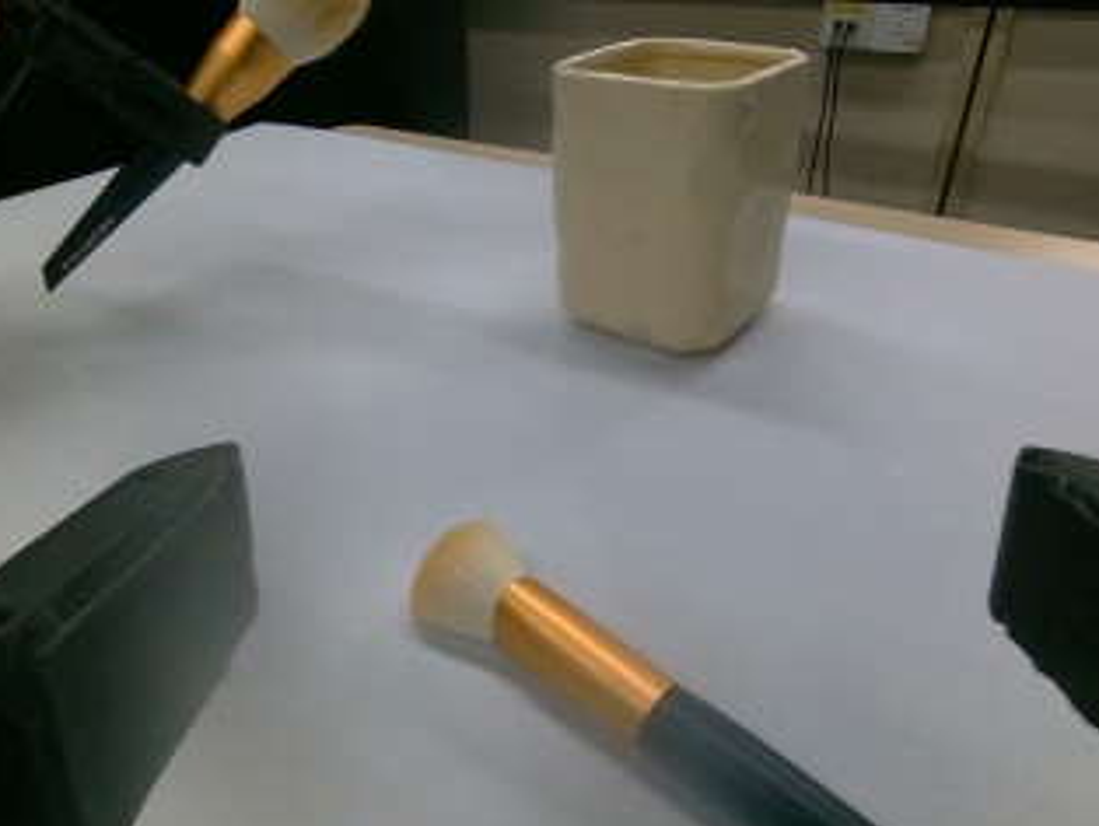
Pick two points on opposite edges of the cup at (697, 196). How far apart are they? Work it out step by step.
Real span ≈ 9.5 cm
Edges: (554, 196), (789, 196)
Span in pixels = 789 − 554 = 235 px
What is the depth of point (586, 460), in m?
0.27
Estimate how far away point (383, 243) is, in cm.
43.5
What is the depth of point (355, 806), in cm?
16.7
